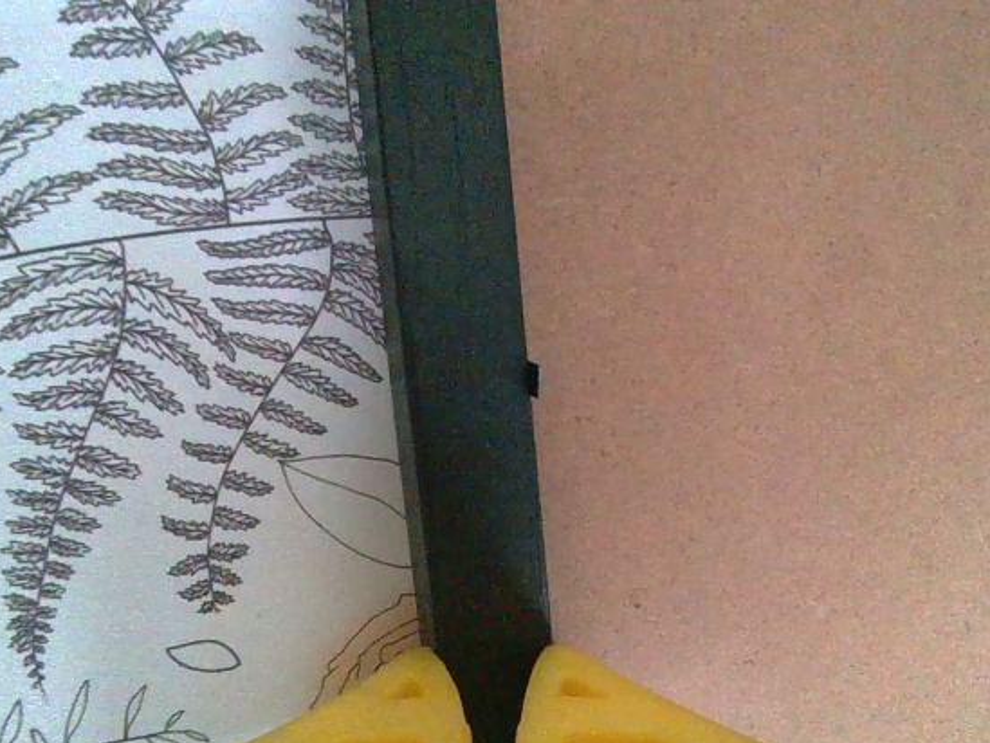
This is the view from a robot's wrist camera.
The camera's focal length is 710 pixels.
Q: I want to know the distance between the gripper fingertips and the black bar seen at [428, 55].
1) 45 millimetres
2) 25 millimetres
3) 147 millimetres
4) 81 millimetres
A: 4)
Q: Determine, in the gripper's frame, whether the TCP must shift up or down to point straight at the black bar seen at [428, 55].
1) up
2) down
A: 1)
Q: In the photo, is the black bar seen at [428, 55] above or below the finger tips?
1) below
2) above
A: 2)
